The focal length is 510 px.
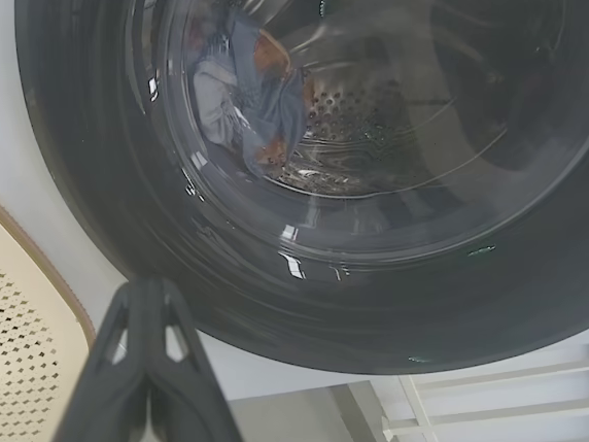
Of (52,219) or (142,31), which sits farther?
(52,219)

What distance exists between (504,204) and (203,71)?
0.25m

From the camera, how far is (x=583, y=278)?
0.40 metres

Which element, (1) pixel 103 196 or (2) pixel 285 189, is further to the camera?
(2) pixel 285 189

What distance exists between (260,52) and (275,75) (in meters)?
0.03

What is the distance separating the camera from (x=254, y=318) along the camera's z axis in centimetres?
43.5

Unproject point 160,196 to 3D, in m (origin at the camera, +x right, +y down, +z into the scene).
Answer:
(-0.102, -0.019, 0.382)

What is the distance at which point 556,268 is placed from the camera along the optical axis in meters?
0.40

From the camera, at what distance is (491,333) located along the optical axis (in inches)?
16.35

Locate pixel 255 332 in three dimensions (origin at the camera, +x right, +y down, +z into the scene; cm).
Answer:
(-3.3, 9.5, 44.1)

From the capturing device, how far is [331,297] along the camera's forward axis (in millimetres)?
437

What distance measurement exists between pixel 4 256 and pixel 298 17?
340mm

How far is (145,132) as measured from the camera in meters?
0.36

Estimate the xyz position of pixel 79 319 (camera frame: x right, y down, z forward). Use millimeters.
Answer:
(-210, 101, 477)

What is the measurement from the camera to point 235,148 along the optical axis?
18.37 inches

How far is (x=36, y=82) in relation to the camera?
12.87 inches

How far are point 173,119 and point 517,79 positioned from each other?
9.59 inches

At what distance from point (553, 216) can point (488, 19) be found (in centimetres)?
14.1

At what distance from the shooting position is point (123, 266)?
411 mm

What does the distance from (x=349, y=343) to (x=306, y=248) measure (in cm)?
8.4
